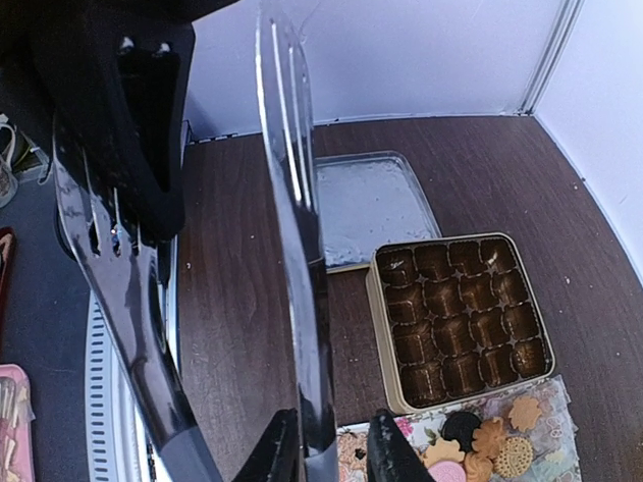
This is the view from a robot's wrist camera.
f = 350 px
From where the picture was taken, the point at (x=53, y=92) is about 0.066 metres away.
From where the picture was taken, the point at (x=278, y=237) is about 0.442 metres away.
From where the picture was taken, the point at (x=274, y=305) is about 0.393 metres away.
